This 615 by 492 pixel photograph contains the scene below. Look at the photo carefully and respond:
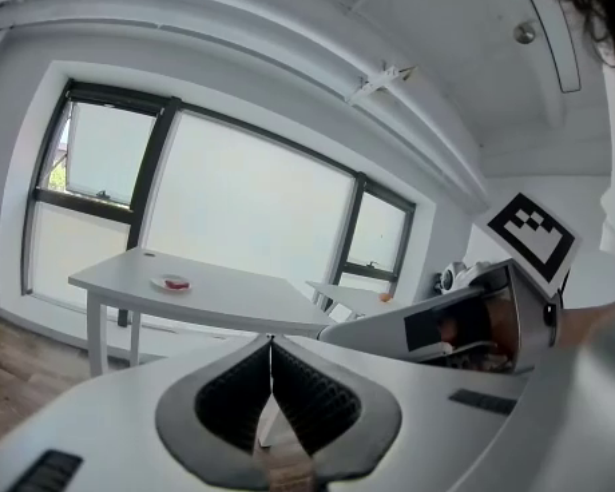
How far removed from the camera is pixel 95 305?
386mm

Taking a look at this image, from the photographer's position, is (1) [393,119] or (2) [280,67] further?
(1) [393,119]

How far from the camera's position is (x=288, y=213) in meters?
1.62

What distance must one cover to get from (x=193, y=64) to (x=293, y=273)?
1698 mm

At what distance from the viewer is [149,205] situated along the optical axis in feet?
3.52

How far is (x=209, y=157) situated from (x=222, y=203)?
0.36m

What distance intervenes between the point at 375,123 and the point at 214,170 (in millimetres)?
1251

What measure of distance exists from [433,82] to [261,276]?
5.933 ft

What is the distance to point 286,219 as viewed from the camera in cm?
162.6

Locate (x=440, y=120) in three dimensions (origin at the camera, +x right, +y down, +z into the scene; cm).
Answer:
(97.1, -85.2, 119.2)

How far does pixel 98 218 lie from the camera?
921 mm

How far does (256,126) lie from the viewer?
1.33 meters

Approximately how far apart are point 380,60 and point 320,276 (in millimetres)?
1654

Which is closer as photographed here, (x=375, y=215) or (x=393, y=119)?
(x=393, y=119)

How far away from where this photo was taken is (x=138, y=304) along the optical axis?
0.43 metres

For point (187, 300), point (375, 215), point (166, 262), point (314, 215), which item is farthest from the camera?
point (375, 215)

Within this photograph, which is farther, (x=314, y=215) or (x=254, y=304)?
(x=314, y=215)

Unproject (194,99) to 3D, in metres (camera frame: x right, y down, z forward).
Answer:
(-0.724, -0.995, 1.024)

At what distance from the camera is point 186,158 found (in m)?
1.18

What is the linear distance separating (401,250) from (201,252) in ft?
6.86

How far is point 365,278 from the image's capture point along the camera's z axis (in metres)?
2.15

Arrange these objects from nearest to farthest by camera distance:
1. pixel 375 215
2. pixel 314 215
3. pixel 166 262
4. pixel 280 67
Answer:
pixel 166 262 → pixel 280 67 → pixel 314 215 → pixel 375 215

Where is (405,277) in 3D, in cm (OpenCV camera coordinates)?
(111.1, 35.6, 222.8)
